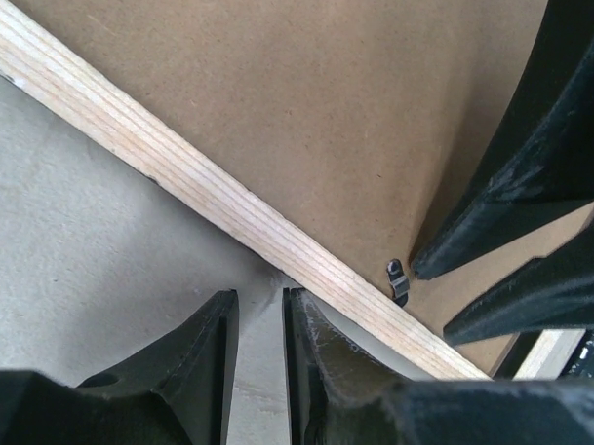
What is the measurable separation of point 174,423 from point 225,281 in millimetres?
88

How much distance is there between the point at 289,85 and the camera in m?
0.135

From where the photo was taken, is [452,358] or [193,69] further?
[452,358]

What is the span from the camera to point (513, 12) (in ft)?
0.568

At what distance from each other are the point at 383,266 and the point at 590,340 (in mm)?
191

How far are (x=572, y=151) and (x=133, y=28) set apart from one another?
0.135 meters

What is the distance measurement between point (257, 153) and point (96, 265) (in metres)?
0.062

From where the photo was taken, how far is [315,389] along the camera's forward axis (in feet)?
0.211

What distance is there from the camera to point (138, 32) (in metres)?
0.113

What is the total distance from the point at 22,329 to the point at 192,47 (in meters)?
0.099

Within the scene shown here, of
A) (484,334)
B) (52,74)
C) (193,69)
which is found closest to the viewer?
(52,74)

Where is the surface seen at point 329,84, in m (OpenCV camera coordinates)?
(0.011, -0.046, 0.141)

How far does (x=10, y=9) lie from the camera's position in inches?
3.74

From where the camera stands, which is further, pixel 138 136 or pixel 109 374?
pixel 138 136

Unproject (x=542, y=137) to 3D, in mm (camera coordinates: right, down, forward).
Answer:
(71, -24, 123)

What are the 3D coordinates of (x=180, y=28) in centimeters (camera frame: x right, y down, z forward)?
(-3.3, -5.5, 11.8)

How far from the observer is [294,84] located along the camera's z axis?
5.34 inches

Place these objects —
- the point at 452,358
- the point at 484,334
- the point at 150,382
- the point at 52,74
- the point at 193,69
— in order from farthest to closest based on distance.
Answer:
the point at 452,358
the point at 484,334
the point at 193,69
the point at 52,74
the point at 150,382

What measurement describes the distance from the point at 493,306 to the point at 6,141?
151mm

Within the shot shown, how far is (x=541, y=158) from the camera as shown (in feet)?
0.427

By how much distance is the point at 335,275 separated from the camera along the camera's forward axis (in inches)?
5.84

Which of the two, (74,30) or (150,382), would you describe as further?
(74,30)

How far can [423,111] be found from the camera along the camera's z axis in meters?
0.161
